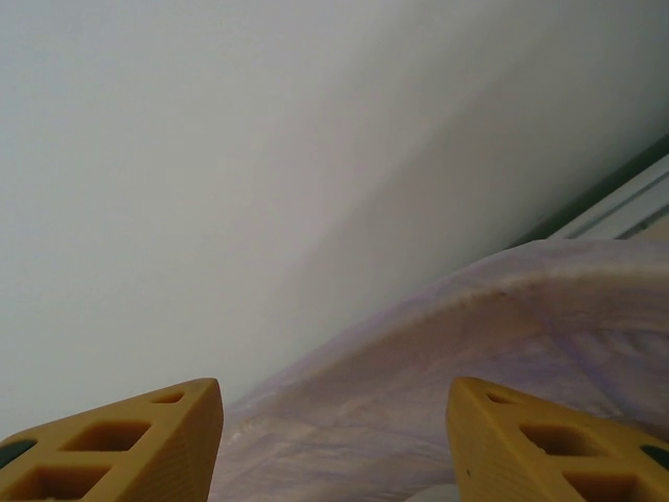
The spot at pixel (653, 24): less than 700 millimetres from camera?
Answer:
Yes
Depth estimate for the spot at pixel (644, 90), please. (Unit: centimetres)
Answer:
About 35.8 centimetres
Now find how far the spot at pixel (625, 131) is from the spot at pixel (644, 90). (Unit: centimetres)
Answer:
About 3.9 centimetres
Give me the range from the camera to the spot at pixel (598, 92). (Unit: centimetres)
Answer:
About 35.1 centimetres
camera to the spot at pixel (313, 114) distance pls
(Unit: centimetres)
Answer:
About 31.5 centimetres
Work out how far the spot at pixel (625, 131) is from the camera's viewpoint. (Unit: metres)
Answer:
About 0.385 metres
